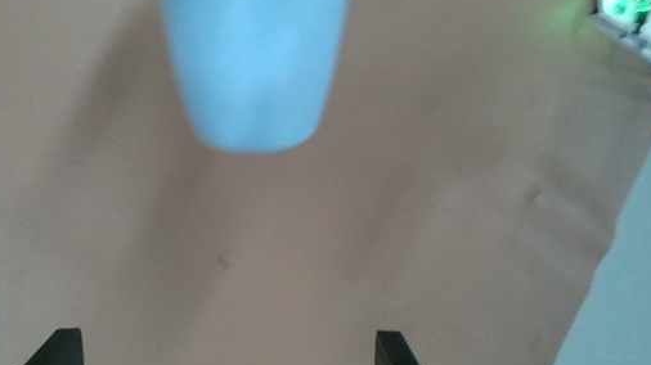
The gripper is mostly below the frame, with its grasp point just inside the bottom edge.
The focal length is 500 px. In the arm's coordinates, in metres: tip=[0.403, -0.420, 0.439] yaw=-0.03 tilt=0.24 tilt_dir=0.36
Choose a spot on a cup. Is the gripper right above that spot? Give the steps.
Cup: pixel (252, 1)
Going straight down, the gripper lands at: (169, 227)
Offset right in the picture ≈ 0.026 m
Offset up in the picture ≈ 0.145 m
Picture right, in the arm's axes = (cos(yaw), sin(yaw)) = (cos(-0.03), sin(-0.03)) = (1.000, -0.030)
Picture up, in the arm's axes = (-sin(yaw), cos(yaw)) = (0.030, 1.000)
Move = offset right * picture right + offset up * picture up = 0.026 * (1.000, -0.030) + 0.145 * (0.030, 1.000) = (0.030, 0.144) m
New position = tip + move = (0.403, -0.420) + (0.030, 0.144) = (0.433, -0.276) m
Distance to move = sqrt(0.030^2 + 0.144^2) = 0.147 m
Lined up (within 0.02 m)? 0.147 >= 0.02, so no
